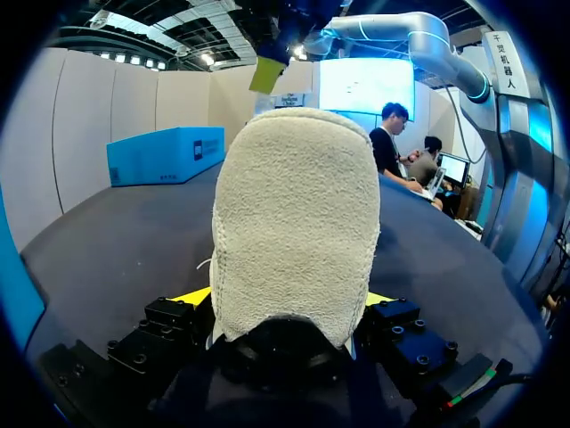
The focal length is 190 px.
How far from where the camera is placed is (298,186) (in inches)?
2.15

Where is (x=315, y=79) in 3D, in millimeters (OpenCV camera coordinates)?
(398, -1694, 1826)

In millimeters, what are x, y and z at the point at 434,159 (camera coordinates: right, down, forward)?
(1604, -630, 1451)

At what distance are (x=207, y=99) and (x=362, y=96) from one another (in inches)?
83.54

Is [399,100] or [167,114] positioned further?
[167,114]

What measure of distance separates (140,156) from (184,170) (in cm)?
14.6

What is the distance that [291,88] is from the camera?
1.95 metres

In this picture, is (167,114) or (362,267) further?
(167,114)

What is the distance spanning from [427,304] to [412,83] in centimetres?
194.5

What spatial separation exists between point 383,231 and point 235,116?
257.3 centimetres

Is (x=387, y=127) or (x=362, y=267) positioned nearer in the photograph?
(x=362, y=267)

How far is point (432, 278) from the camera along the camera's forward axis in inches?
5.94

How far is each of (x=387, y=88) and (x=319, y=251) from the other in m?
2.00

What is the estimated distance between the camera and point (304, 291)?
57mm

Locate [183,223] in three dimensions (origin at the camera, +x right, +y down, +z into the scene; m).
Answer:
(-0.139, 0.007, 0.238)

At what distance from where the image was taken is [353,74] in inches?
56.32

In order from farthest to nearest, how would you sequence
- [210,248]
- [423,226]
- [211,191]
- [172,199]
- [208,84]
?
[208,84] > [211,191] > [172,199] > [423,226] > [210,248]

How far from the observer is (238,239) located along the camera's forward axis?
2.29 inches

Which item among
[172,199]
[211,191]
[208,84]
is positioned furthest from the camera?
[208,84]

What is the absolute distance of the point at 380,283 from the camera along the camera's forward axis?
0.15 m

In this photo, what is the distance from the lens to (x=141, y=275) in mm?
138

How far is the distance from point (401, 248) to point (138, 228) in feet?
1.18

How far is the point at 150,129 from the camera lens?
5.955ft
